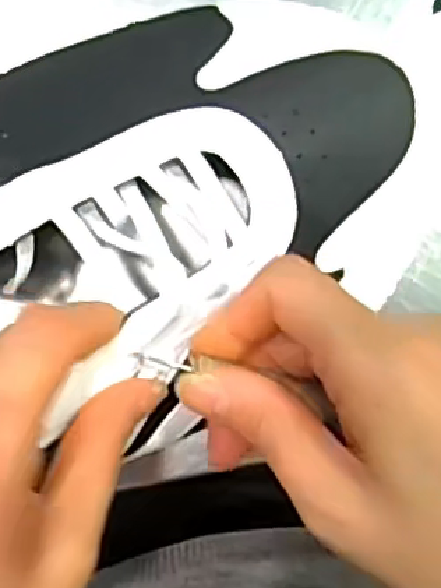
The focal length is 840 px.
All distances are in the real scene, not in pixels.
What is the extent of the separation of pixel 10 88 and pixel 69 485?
14.6cm

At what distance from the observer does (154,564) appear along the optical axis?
0.38 meters

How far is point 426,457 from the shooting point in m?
0.21

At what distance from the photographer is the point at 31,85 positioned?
11.42 inches

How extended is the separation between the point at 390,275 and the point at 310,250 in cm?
4.3

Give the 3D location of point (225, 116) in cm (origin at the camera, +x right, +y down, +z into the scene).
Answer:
(0.1, -5.7, 27.4)

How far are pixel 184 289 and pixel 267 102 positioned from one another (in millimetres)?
67

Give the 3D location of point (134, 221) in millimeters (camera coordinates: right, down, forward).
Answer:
(-28, -23, 264)

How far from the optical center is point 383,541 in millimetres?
210

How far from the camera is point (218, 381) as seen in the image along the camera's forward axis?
24.0 cm

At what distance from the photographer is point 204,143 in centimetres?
26.9

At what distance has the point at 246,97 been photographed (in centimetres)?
27.7

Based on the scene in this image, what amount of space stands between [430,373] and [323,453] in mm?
35

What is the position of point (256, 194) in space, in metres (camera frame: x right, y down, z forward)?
(0.011, -0.031, 0.271)

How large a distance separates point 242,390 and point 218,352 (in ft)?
0.05

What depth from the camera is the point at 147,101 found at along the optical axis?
27.7 centimetres

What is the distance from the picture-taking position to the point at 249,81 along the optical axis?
281 mm

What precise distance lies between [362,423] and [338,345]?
0.068 ft
